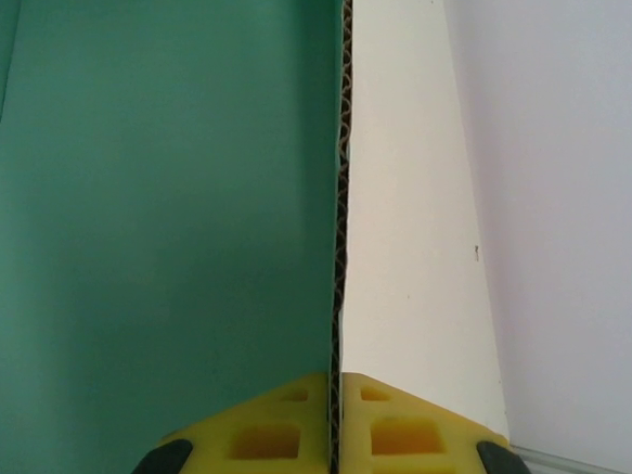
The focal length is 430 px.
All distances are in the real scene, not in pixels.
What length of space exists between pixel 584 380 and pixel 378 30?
0.513m

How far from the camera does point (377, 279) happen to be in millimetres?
296

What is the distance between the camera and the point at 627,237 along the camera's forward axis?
17.78 inches

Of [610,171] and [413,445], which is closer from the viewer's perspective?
[413,445]

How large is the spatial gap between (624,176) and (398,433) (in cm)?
48.6

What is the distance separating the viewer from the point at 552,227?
0.497m

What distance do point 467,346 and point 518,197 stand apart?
0.199 m

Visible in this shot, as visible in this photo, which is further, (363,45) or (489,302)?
(489,302)

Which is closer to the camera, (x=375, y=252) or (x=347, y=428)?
(x=347, y=428)

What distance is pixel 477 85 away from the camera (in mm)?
471

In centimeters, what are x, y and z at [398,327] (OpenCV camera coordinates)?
(6.2, 6.7, 31.7)

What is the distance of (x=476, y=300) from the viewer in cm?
46.4

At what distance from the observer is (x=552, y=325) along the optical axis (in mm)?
542

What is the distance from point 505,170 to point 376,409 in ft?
1.616

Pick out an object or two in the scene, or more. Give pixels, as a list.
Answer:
- paper box (165, 208)

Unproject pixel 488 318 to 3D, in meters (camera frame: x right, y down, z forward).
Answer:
(0.204, 0.096, 0.494)

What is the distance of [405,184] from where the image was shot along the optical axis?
0.335 metres

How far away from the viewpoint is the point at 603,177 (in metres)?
0.444
